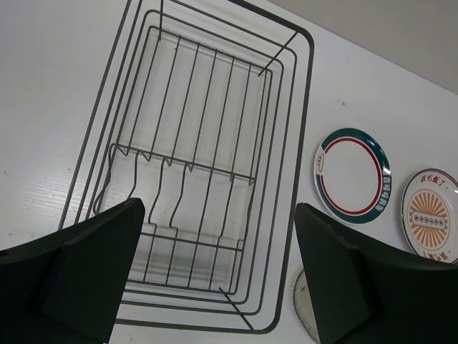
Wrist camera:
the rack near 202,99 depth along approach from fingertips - 11.6 in.
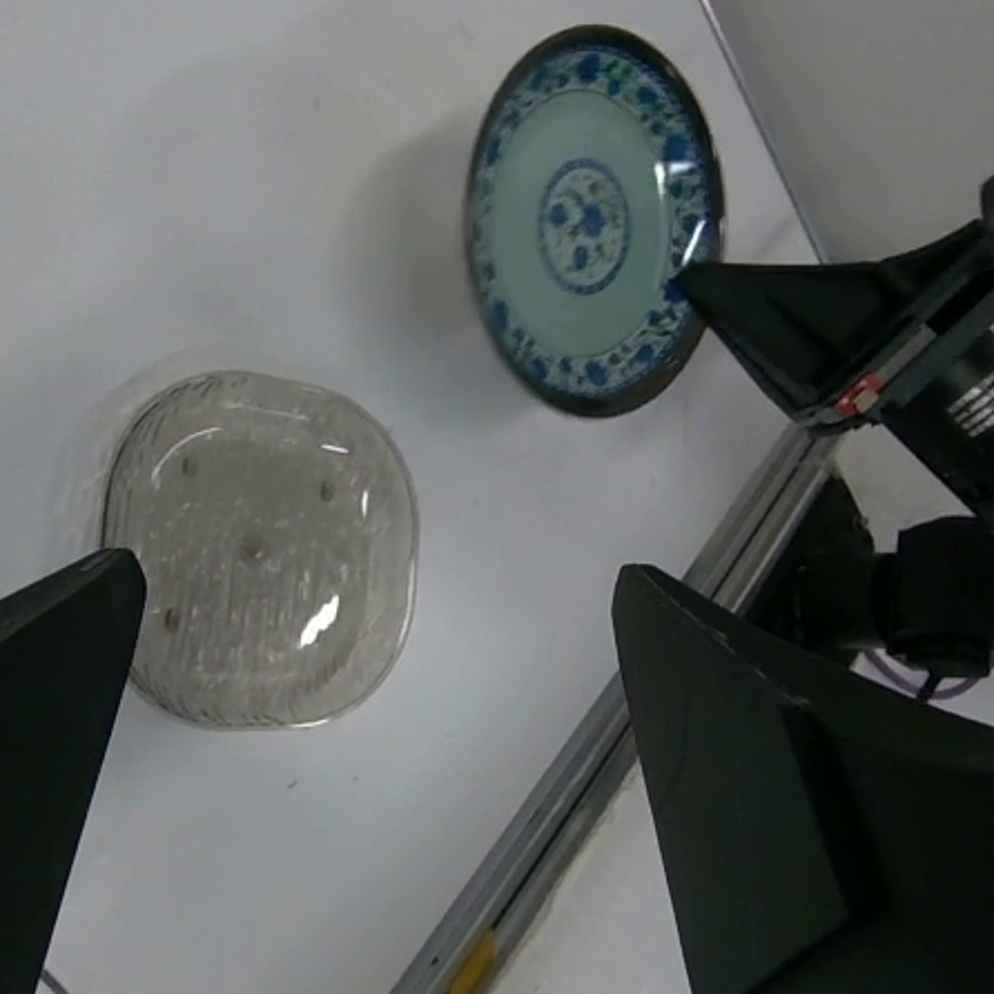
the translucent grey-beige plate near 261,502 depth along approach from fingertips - 5.9 in.
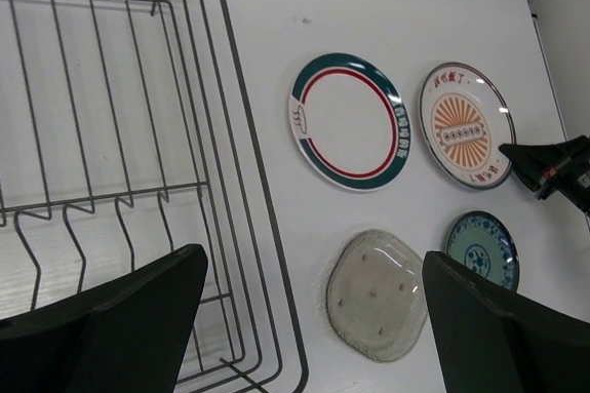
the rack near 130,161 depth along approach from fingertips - 7.5 in.
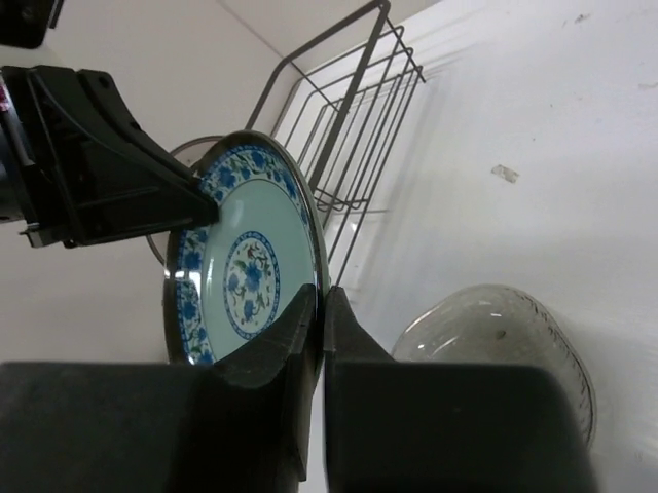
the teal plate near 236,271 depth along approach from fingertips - 1.7 in.
